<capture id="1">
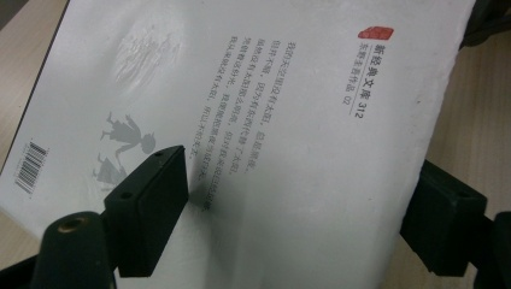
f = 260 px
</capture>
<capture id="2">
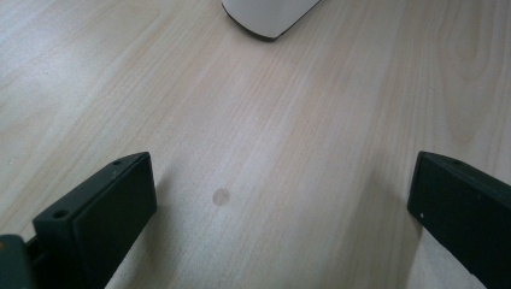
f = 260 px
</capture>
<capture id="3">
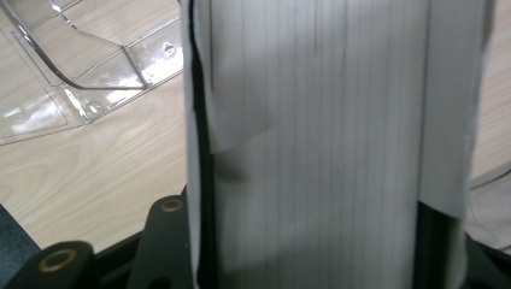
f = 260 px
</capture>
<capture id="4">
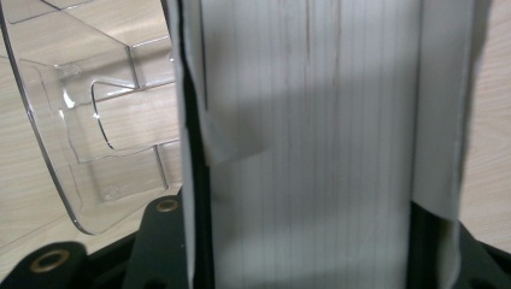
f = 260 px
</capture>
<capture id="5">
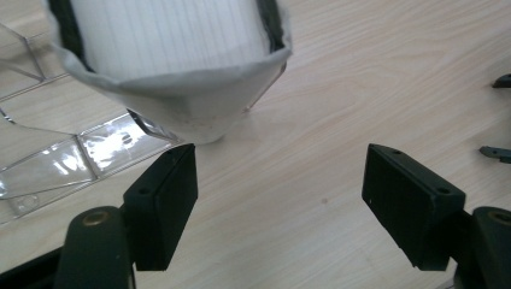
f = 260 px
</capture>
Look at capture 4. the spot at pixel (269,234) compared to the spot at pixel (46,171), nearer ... the spot at pixel (269,234)
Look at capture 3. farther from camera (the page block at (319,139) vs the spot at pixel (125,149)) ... the spot at pixel (125,149)
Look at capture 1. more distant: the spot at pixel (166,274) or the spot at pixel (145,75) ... the spot at pixel (145,75)
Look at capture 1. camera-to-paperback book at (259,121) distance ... 9.6 centimetres
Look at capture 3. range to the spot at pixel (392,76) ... 5.7 centimetres
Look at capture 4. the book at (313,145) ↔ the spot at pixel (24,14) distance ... 32.3 centimetres
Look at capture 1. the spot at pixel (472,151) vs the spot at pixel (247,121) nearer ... the spot at pixel (247,121)
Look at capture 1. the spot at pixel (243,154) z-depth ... 9.4 centimetres
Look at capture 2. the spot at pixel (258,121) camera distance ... 11.2 centimetres
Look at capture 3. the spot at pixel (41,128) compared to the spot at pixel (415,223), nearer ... the spot at pixel (415,223)
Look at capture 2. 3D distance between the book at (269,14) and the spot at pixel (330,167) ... 7.9 centimetres
